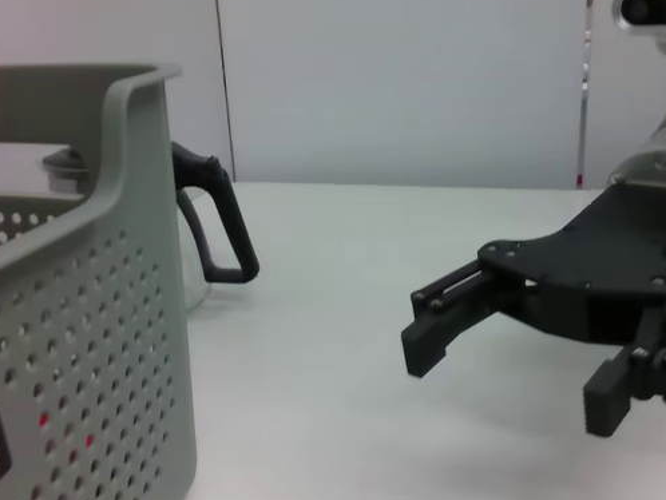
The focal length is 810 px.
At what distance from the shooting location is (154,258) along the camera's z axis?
31.8 centimetres

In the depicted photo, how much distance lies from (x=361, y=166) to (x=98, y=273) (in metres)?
0.67

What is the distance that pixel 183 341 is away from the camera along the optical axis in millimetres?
350

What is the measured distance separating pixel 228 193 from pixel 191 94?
1.218 ft

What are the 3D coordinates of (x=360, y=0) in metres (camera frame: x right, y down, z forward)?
(0.029, -0.266, 0.872)

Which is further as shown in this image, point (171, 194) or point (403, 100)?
point (403, 100)

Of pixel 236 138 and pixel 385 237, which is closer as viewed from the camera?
pixel 385 237

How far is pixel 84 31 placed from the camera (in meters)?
0.71

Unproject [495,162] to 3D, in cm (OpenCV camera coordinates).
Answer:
(17.9, -9.7, 89.9)

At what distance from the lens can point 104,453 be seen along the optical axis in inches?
11.34

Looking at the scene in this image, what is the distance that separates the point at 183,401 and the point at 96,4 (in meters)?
0.49

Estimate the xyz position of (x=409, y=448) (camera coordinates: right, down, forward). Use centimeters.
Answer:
(3.8, 9.9, 40.8)

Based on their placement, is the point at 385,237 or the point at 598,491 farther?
the point at 385,237

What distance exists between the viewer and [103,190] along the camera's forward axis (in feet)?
0.90

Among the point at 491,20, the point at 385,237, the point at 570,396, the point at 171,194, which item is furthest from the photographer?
the point at 491,20

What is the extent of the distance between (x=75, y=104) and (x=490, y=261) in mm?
197

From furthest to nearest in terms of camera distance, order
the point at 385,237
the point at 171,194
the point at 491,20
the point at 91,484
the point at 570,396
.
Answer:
the point at 491,20, the point at 385,237, the point at 570,396, the point at 171,194, the point at 91,484

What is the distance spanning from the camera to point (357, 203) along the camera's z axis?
32.58 inches

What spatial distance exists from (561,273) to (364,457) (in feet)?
0.48

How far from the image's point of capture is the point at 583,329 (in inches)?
12.21

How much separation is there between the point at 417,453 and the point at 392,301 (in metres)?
0.19

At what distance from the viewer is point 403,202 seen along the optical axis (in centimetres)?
82.4

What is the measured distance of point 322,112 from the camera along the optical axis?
0.92m
